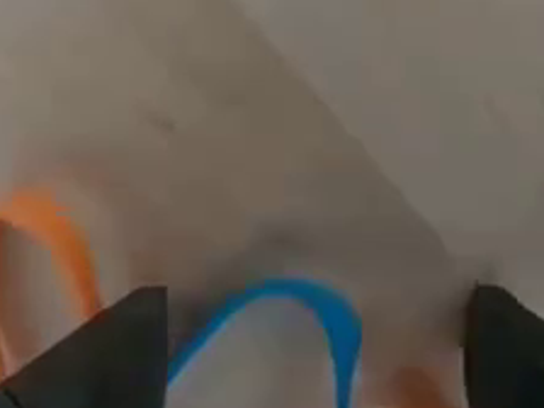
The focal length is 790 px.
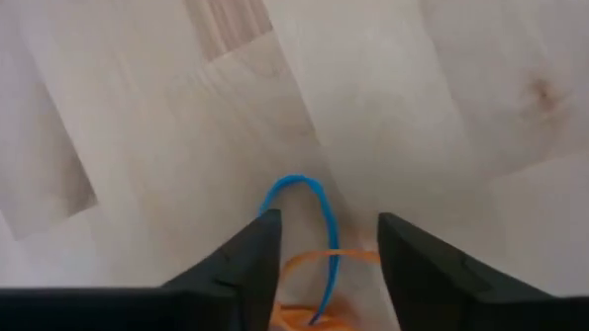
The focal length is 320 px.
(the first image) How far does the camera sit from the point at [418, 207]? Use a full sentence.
Relative to the camera, the point at [418, 207] sits at a depth of 10.0 centimeters.
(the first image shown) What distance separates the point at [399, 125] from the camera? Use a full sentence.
Seen from the camera, the point at [399, 125] lies at a depth of 9.5 centimeters.
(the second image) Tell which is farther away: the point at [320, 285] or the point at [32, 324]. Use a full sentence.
Comparing the point at [32, 324] and the point at [320, 285], the more distant object is the point at [320, 285].
